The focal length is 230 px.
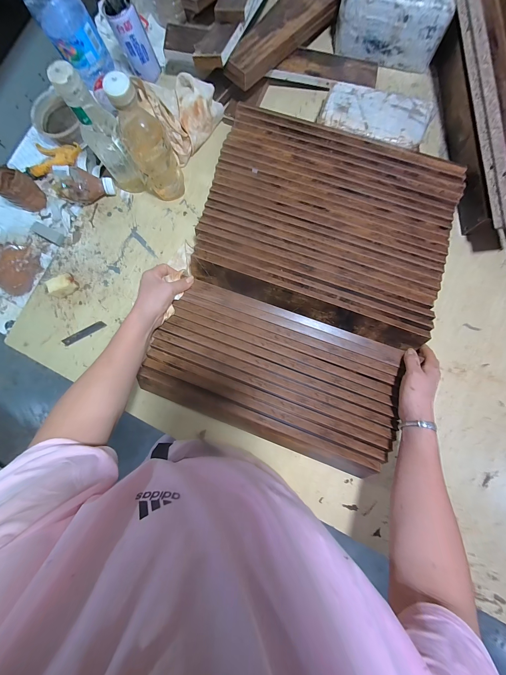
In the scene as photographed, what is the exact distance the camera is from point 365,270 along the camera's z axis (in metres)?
0.429

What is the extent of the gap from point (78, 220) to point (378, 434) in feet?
2.537

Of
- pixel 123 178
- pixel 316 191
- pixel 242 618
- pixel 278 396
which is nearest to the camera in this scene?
pixel 242 618

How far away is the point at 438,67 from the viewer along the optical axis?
53.0 cm

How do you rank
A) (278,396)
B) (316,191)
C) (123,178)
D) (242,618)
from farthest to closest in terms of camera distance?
1. (123,178)
2. (316,191)
3. (278,396)
4. (242,618)

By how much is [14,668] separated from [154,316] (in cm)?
33.3

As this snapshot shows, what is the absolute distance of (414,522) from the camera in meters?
0.307

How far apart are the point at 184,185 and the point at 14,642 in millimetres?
652

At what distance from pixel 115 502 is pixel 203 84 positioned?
725 mm

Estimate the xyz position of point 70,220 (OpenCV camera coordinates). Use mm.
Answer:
(-428, -275, 540)

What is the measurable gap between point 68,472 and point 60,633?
13.8 cm

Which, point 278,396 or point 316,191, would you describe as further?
point 316,191

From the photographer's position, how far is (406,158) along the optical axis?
45.1 centimetres

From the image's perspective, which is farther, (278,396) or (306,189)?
(306,189)

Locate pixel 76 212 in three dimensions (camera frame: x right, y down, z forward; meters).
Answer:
(-0.409, -0.289, 0.535)

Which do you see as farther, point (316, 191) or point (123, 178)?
point (123, 178)

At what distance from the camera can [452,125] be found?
0.489 metres

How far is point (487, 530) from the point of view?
0.426 m

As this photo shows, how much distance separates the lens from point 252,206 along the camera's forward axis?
45.0 cm

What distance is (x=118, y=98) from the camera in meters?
0.327

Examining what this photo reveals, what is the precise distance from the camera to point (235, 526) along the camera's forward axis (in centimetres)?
21.8

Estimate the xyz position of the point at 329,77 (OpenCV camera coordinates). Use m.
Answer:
(0.171, -0.579, 0.513)

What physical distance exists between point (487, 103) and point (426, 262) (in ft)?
0.940
